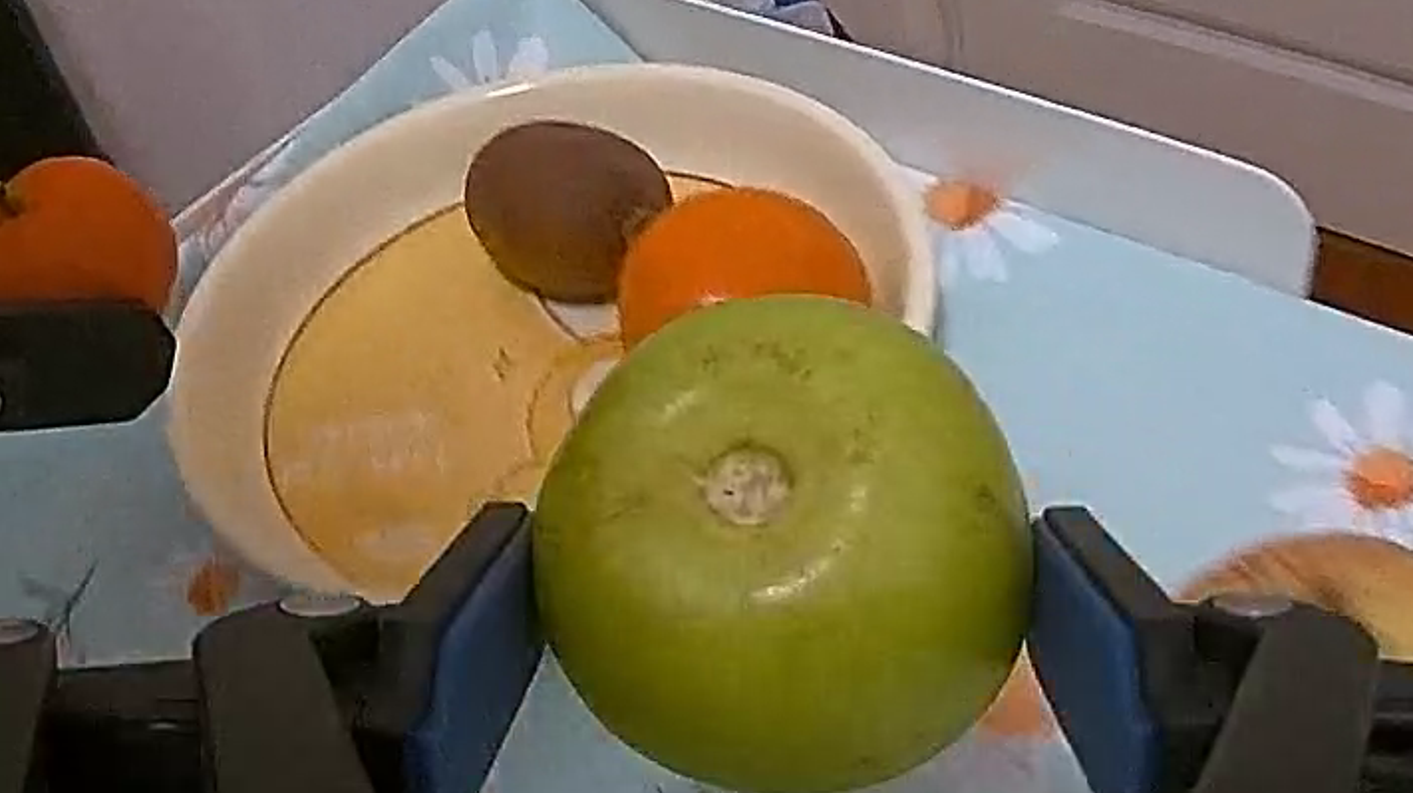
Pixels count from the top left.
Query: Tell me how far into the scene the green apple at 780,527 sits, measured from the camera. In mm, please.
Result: 121 mm.
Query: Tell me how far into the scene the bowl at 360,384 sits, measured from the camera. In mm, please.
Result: 395 mm.
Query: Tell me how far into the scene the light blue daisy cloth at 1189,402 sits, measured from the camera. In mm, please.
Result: 358 mm.
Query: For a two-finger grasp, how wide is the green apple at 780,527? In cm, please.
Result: 4.4 cm.
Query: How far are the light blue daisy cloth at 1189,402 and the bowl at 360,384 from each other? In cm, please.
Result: 22.0 cm.
